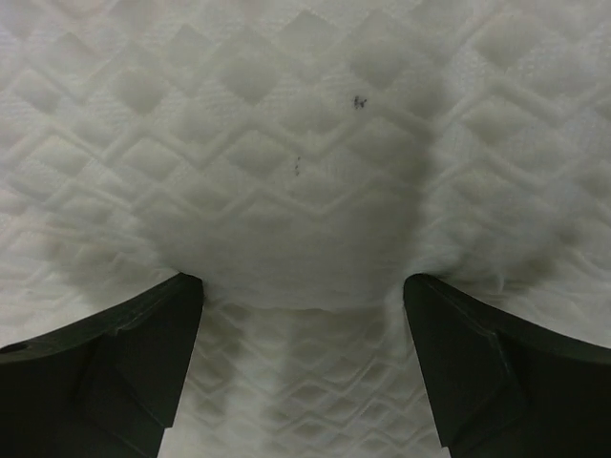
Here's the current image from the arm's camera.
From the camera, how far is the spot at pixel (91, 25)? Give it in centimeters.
Estimated at 9.5 cm.

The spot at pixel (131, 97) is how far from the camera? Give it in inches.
3.9 in.

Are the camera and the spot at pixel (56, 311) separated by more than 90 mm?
Yes

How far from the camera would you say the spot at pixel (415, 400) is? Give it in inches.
It's about 5.7 in away.

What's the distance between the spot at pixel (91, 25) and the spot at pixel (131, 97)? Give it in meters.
0.020 m or so.

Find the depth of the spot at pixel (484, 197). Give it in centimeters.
The depth is 10.4 cm.

